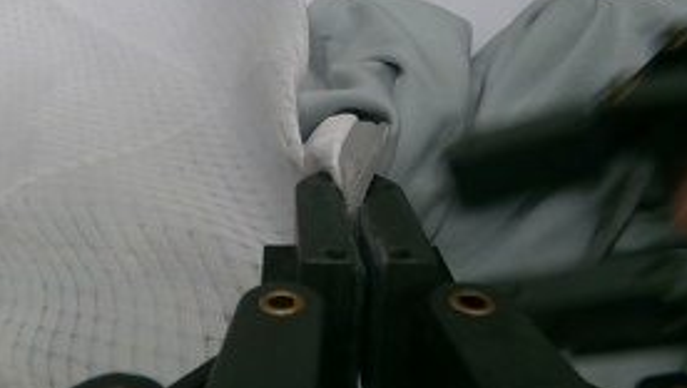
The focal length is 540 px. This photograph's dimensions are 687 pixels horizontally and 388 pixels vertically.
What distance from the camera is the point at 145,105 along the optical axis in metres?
0.24

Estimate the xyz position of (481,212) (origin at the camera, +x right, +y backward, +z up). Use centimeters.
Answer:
(3.7, -15.3, -0.5)

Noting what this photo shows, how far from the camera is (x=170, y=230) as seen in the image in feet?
0.63

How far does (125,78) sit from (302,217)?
0.638 ft

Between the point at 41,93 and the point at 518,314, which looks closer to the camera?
the point at 518,314

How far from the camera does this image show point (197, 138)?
9.09 inches

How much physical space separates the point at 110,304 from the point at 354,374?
126 mm

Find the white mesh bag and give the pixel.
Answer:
(46, 138)

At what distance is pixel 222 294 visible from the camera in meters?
0.18

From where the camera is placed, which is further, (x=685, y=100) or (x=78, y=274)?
(x=78, y=274)

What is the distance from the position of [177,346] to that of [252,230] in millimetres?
49

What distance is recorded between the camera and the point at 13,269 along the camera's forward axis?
0.18m

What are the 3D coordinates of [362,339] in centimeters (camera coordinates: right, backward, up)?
(0.3, -8.1, -2.2)

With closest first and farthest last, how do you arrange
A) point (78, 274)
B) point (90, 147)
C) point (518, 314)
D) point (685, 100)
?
point (518, 314)
point (685, 100)
point (78, 274)
point (90, 147)

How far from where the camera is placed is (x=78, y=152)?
21.5cm

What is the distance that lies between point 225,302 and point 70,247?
6.1 centimetres

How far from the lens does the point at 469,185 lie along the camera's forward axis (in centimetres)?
14.5

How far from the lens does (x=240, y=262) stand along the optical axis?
18.6 cm
